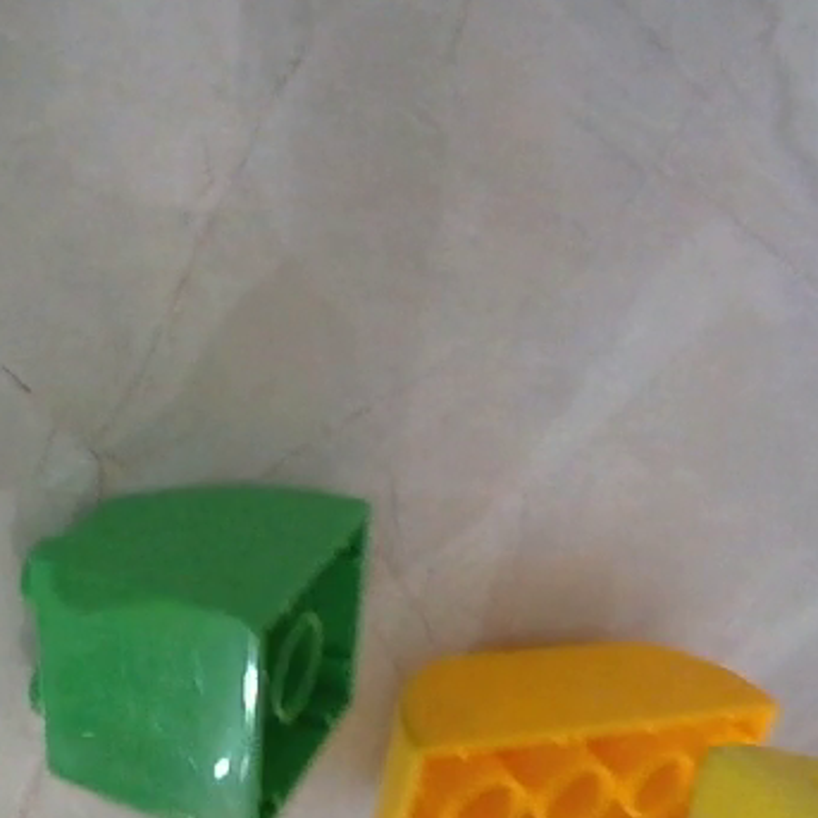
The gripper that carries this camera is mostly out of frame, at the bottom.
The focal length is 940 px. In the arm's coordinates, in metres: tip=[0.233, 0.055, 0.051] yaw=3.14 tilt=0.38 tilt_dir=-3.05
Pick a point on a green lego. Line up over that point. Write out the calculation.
Green lego: at (196, 609)
Spot straight below the gripper: (260, 758)
Gap right in the picture ≈ -0.004 m
Gap up in the picture ≈ 0.015 m
Picture right, in the arm's axes = (cos(yaw), sin(yaw)) = (cos(3.14), sin(3.14)) = (-1.000, 0.002)
Picture up, in the arm's axes = (-sin(yaw), cos(yaw)) = (-0.002, -1.000)
Move = gap right × picture right + gap up × picture up = -0.004 × (-1.000, 0.002) + 0.015 × (-0.002, -1.000) = (0.004, -0.015) m
New position = tip + move = (0.233, 0.055) + (0.004, -0.015) = (0.237, 0.040) m
Distance to move = √(0.004² + (-0.015)²) = 0.016 m
Already lined up (within 0.02 m)? 0.016 < 0.02, so yes
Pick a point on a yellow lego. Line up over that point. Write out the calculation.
Yellow lego: at (540, 764)
Spot straight below the gripper: (260, 758)
Gap right in the picture ≈ 0.047 m
Gap up in the picture ≈ -0.027 m
Picture right, in the arm's axes = (cos(yaw), sin(yaw)) = (cos(3.14), sin(3.14)) = (-1.000, 0.002)
Picture up, in the arm's axes = (-sin(yaw), cos(yaw)) = (-0.002, -1.000)
Move = gap right × picture right + gap up × picture up = 0.047 × (-1.000, 0.002) + (-0.027) × (-0.002, -1.000) = (-0.047, 0.027) m
New position = tip + move = (0.233, 0.055) + (-0.047, 0.027) = (0.186, 0.082) m
Distance to move = √((-0.047)² + 0.027²) = 0.054 m
Already lined up (within 0.02 m)? 0.054 ≥ 0.02, so no
